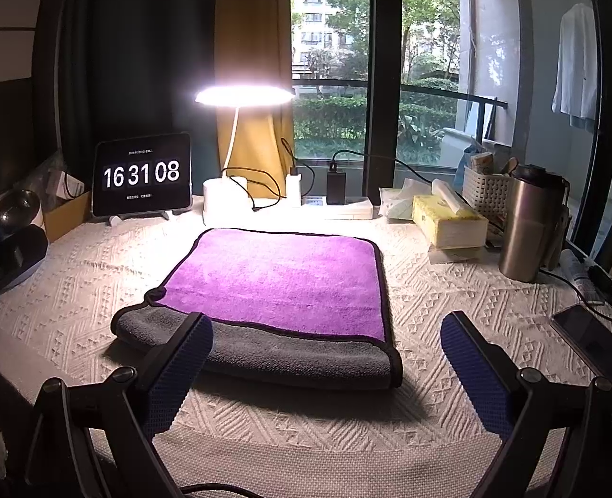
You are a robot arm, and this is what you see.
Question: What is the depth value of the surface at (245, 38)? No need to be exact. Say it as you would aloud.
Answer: Forty-six centimetres

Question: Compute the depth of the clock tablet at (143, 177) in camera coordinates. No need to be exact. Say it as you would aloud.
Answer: Fifty-eight centimetres

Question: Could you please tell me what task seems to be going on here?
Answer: Folding a cloth towel

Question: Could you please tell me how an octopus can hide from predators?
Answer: An octopus can change its skin's colour and texture to blend in with its surroundings.

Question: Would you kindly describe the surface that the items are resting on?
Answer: A table with a pale, textured cover

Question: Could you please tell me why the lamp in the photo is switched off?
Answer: It's actually switched on

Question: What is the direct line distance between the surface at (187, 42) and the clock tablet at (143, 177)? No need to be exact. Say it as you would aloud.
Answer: Thirty-two centimetres

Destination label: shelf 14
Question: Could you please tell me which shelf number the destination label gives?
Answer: Shelf 14

